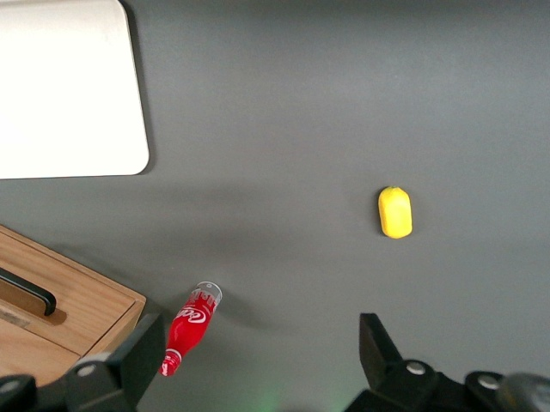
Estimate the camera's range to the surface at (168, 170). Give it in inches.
21.6
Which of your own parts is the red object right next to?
Your left gripper finger
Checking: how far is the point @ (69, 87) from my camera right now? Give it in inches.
20.5
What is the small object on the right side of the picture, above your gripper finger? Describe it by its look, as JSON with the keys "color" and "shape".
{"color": "yellow", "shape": "rounded oblong"}
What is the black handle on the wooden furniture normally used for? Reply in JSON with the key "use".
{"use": "pulling it open"}
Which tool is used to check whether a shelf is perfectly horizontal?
A spirit level
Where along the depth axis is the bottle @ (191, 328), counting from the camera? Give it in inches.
19.3
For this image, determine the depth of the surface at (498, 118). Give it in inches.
18.8
